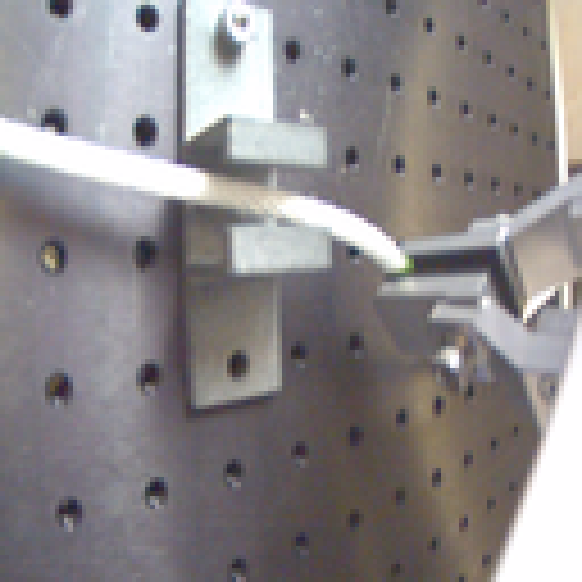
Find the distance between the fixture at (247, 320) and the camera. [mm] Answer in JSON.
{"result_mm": 138}
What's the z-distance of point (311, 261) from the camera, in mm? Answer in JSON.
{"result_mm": 118}
